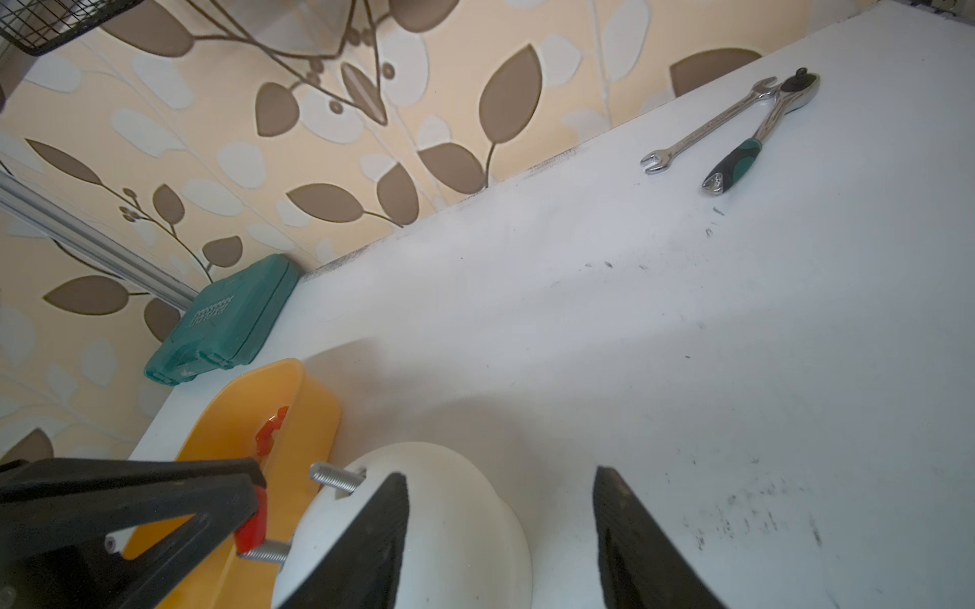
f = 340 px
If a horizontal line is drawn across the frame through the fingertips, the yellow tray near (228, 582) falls below it.
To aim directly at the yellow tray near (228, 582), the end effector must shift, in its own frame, down.
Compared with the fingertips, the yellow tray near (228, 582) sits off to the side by 18 centimeters to the left.
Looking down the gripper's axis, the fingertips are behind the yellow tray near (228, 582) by 6 centimeters.
